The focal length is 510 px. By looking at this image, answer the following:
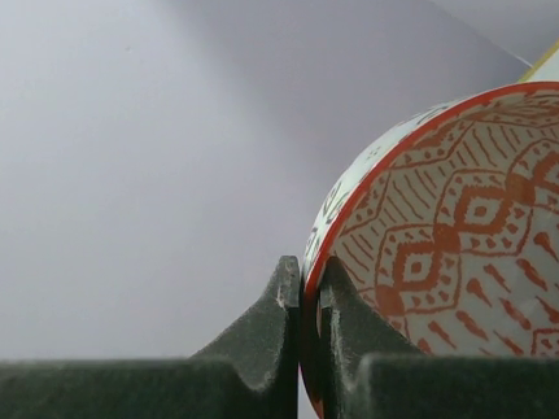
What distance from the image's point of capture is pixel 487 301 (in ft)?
0.569

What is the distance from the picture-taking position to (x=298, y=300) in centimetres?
10.8

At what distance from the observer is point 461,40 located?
707mm

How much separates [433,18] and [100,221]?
57.9 centimetres

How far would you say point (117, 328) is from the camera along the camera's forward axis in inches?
31.74

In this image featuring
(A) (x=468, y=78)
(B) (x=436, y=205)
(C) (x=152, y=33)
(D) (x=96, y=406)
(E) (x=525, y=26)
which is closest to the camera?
(D) (x=96, y=406)

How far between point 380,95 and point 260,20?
207mm

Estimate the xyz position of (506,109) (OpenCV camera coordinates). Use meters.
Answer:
(0.069, -0.030, 0.150)

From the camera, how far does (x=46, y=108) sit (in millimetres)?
804

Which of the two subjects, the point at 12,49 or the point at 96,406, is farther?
the point at 12,49

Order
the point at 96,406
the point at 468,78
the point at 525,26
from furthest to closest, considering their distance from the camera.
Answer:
1. the point at 468,78
2. the point at 525,26
3. the point at 96,406

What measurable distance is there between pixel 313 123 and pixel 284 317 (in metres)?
0.667

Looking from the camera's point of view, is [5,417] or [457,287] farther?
[457,287]

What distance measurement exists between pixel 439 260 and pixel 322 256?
0.067 meters

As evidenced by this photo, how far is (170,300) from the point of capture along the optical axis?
0.791m

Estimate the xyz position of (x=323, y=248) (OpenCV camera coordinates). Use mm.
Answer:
(11, 9, 123)

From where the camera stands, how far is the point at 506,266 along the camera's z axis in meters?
0.173

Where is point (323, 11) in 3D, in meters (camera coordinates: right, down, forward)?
(0.064, -0.286, 0.730)

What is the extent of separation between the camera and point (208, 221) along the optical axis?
77.6 cm

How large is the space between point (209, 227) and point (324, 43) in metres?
0.320

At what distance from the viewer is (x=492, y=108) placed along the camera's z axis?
0.479 feet

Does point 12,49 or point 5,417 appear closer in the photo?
point 5,417

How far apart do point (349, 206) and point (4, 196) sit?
2.712ft
